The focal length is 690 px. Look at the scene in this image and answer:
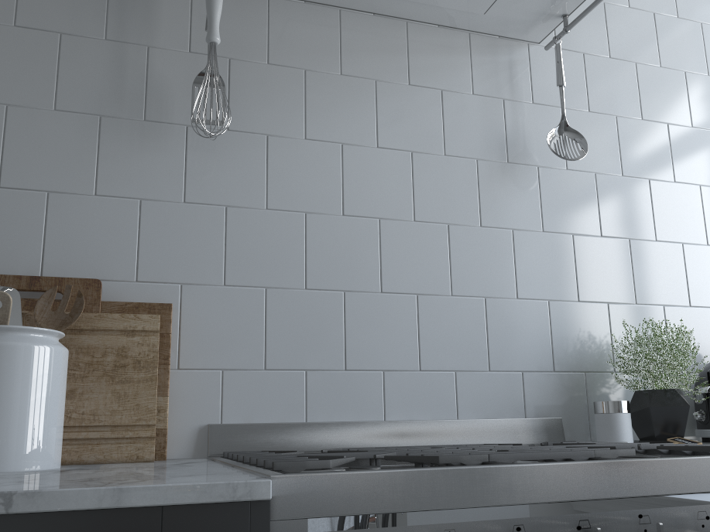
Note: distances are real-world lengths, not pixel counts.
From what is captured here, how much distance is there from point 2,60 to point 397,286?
0.90m

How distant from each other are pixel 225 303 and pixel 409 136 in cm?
58

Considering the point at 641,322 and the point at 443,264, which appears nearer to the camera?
the point at 443,264

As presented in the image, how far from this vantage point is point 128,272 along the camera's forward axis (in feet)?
4.34

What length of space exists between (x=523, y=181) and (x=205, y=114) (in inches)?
30.2

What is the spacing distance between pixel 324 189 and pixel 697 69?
1183 mm

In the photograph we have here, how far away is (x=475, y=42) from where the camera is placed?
67.1 inches

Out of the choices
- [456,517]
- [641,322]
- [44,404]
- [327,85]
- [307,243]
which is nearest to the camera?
[456,517]

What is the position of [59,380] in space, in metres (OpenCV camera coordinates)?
(-0.45, 0.17, 1.04)

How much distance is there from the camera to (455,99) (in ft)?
5.40

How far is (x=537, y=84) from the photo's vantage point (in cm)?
174

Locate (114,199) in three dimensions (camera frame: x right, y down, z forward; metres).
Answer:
(-0.47, -0.13, 1.35)

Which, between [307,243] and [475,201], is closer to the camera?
[307,243]

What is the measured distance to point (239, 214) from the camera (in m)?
1.42

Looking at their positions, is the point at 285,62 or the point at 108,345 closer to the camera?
the point at 108,345

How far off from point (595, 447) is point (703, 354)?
31.0 inches

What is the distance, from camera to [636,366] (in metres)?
1.57

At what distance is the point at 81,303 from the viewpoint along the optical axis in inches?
45.1

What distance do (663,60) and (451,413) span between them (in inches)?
46.1

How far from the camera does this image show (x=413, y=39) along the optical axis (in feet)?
5.41

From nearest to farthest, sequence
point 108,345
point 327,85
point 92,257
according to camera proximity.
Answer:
point 108,345
point 92,257
point 327,85

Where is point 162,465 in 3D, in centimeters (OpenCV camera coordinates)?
(-29, 31, 105)

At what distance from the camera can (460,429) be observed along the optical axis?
1.44m
